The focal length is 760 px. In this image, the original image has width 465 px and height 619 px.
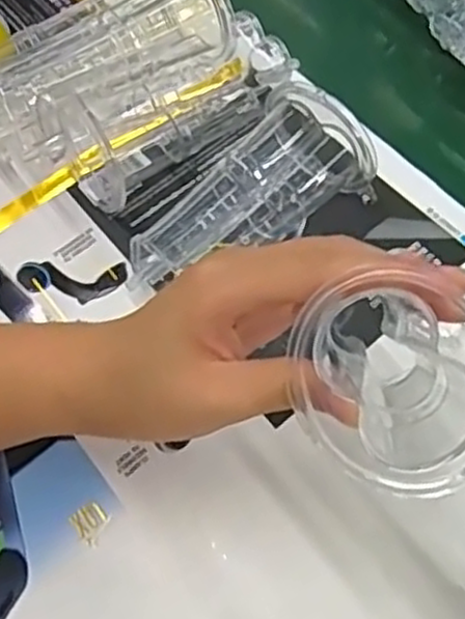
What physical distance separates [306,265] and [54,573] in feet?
0.65

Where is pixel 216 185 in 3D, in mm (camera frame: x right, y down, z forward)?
(-9, -66, 391)

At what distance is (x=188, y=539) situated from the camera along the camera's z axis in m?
0.36

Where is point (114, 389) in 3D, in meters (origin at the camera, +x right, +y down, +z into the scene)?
(-0.045, 0.029, 0.298)

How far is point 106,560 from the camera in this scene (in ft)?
1.19

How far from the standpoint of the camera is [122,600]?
357 millimetres

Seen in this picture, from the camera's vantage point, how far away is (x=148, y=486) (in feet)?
1.22

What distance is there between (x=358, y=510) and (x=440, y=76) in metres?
0.28

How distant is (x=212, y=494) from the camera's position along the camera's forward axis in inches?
14.54

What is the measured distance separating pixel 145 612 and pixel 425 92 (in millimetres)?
353

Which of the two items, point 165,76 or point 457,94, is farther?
point 457,94

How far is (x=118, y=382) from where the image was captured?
29.6 cm

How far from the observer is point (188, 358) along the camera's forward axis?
0.909 ft

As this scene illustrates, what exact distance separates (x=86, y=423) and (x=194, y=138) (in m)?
0.19

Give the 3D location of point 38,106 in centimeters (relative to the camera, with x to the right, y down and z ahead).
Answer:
(-10.2, -10.8, 38.7)

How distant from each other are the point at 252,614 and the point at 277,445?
0.07 metres

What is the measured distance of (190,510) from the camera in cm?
36.8

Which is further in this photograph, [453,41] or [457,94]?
[457,94]

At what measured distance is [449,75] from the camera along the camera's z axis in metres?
0.48

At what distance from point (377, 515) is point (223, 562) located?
73mm
